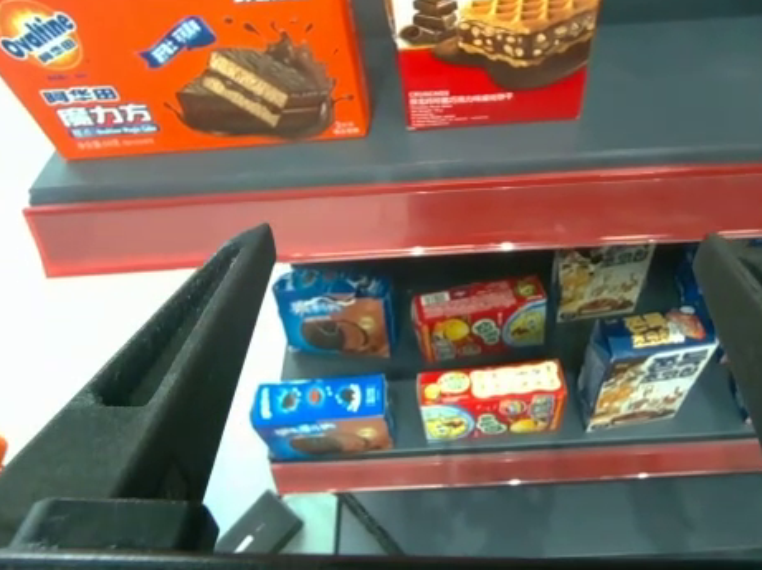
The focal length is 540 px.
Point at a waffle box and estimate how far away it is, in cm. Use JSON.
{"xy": [495, 32], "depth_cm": 24.3}
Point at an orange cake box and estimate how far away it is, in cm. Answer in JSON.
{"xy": [152, 63], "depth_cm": 24.1}
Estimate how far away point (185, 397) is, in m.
0.09
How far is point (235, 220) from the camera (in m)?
0.27
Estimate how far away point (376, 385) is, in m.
0.53
